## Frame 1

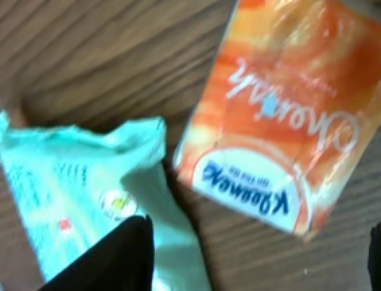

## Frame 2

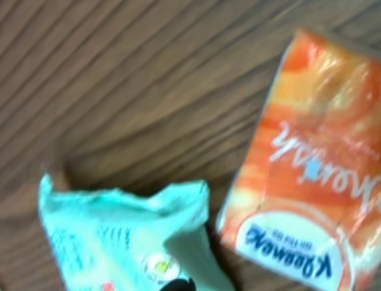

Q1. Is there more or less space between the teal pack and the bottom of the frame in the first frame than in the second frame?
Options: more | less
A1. more

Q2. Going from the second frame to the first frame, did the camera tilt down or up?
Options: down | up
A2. down

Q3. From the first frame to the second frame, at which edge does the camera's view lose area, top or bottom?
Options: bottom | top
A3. bottom

